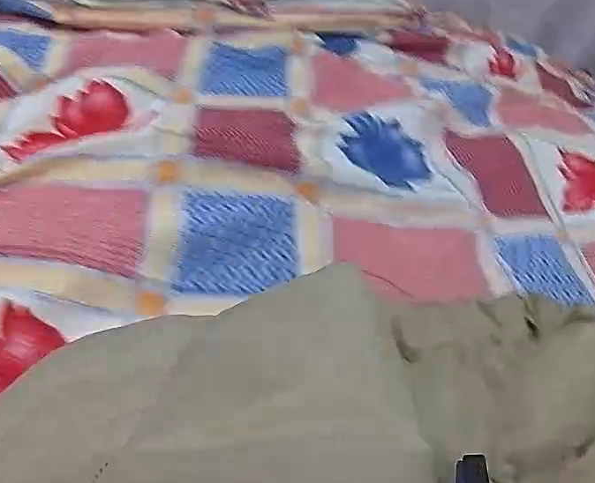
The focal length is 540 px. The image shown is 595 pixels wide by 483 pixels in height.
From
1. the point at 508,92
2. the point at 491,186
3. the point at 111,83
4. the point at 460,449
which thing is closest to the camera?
the point at 460,449

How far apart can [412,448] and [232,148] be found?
0.386 metres

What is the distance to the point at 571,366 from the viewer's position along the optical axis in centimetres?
33.0

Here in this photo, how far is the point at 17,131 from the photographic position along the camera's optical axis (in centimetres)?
42.3

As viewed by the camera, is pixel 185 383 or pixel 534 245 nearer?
pixel 185 383

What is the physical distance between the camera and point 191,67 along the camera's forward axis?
57.4cm

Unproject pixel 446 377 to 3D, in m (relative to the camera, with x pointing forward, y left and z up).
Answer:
(0.311, -0.088, -0.082)

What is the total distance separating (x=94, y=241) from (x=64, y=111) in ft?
0.527

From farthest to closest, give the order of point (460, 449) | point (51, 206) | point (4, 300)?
point (51, 206), point (4, 300), point (460, 449)

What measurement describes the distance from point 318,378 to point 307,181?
0.377m

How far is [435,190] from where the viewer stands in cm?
53.5

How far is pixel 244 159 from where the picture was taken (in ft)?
1.497

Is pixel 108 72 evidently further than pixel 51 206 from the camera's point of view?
Yes

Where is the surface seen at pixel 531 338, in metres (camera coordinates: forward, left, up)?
(0.357, -0.165, -0.067)

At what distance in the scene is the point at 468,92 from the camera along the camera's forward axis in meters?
0.701

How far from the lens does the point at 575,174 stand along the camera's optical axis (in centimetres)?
63.6

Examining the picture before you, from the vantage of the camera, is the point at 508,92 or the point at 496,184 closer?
the point at 496,184

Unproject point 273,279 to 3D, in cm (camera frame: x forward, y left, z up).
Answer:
(41.3, 1.8, -2.8)

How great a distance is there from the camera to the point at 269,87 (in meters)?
0.589

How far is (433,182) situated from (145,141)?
0.287 m

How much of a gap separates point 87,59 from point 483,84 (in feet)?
1.730

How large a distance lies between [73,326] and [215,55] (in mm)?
373

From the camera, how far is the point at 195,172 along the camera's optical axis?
44.2 cm
